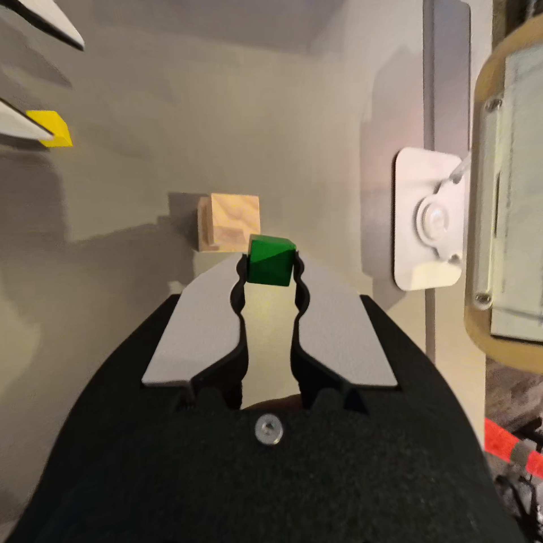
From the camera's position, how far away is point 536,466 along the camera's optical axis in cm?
108.0

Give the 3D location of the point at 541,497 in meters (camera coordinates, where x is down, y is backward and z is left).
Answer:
(2.064, -2.082, -2.465)

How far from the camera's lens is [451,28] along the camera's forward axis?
38.0 centimetres

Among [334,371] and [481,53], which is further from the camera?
[481,53]

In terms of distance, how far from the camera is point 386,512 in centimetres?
3.9

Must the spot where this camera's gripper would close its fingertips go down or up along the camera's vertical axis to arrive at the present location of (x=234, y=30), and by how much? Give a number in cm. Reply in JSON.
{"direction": "up", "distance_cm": 26.3}

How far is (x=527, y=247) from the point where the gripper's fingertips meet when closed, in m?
0.270

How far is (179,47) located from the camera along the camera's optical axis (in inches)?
9.43

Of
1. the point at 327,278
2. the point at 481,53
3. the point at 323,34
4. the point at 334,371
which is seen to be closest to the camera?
the point at 334,371

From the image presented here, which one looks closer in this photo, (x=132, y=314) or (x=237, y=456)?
(x=237, y=456)

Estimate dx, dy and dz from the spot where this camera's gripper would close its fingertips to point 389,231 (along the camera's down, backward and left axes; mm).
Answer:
(-54, -218, -187)

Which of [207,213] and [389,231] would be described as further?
[389,231]

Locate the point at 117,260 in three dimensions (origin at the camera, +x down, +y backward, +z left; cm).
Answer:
(-1.1, -23.2, 15.7)

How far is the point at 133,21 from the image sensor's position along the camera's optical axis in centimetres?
22.4

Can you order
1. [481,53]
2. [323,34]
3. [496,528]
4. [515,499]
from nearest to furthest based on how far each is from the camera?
[496,528]
[323,34]
[481,53]
[515,499]

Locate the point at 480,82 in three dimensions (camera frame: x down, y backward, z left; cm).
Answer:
(-19.8, -23.9, -21.9)

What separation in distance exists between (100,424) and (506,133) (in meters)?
0.369

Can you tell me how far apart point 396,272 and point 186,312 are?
36.7 centimetres

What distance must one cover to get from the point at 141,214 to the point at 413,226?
1.288ft

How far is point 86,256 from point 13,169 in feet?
0.295

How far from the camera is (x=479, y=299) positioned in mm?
245

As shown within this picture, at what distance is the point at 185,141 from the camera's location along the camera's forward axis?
248 mm

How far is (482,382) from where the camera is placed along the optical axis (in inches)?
18.94

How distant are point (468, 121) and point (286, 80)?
1.187 ft

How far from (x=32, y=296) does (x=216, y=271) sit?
0.220 meters

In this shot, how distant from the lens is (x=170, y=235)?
24.8 centimetres

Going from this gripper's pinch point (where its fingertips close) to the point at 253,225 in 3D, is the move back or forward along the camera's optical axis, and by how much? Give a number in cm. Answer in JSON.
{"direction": "forward", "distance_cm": 4.7}
